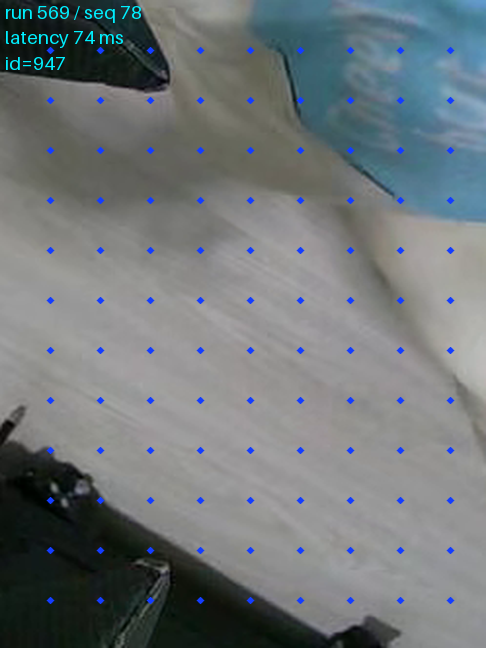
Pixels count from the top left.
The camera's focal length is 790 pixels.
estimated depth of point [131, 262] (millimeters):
609
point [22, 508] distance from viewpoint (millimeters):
654
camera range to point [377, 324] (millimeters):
614
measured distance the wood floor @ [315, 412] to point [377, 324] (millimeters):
96
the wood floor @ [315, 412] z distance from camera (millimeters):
657
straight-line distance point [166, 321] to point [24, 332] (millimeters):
122
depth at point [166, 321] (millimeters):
632
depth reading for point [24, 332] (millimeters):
651
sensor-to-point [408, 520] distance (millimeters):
699
